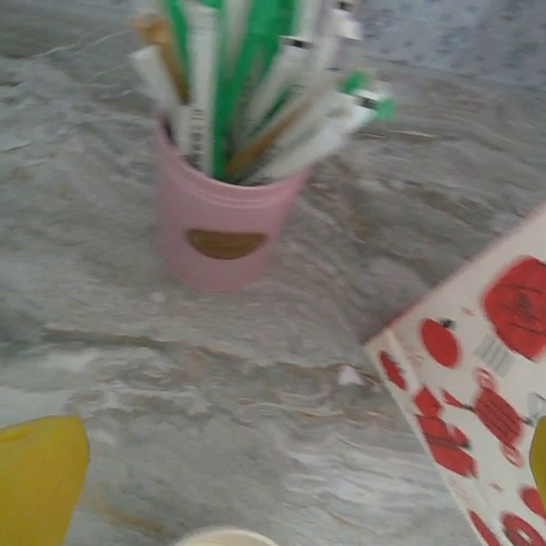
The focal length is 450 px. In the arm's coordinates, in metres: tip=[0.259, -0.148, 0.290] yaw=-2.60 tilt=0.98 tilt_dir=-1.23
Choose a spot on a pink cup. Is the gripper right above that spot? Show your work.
Pink cup: at (220, 228)
Spot straight below the gripper: (198, 495)
Gap right in the picture ≈ -0.013 m, after correcting for the viewing angle (in raw pixels, the point is right of the landing spot)
Gap up in the picture ≈ 0.156 m
Picture right, in the arm's axes = (cos(yaw), sin(yaw)) = (cos(-2.60), sin(-2.60)) = (-0.857, -0.516)
Picture up, in the arm's axes = (-sin(yaw), cos(yaw)) = (0.516, -0.857)
Move = gap right × picture right + gap up × picture up = -0.013 × (-0.857, -0.516) + 0.156 × (0.516, -0.857) = (0.092, -0.127) m
Goal = tip + move = (0.259, -0.148) + (0.092, -0.127) = (0.351, -0.275) m
Length of the move = √(0.092² + (-0.127)²) = 0.157 m
Lined up (within 0.02 m)? 0.157 ≥ 0.02, so no
